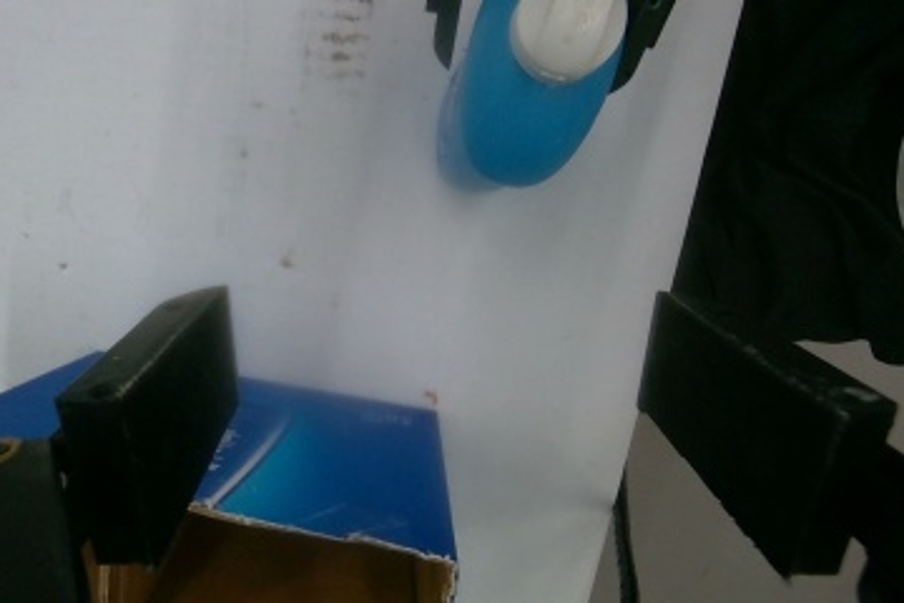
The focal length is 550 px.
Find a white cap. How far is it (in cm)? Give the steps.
Pixel: (566, 31)
Edges: (511, 41), (618, 41)
Size in pixels = 618 - 511 = 107 px
Physical size ≈ 3.1 cm
Distance from the camera = focal length · physical size / size in pixels = 550 · 3.1 / 107 = 15.9 cm
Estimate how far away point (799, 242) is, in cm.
44.0
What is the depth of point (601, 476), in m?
0.393
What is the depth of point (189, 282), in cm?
37.3
